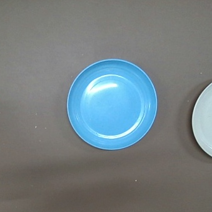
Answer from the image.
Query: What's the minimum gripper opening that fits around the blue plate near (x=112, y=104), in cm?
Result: 20.0 centimetres, roughly.
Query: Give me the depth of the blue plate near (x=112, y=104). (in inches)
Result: Close to 21.7 inches.
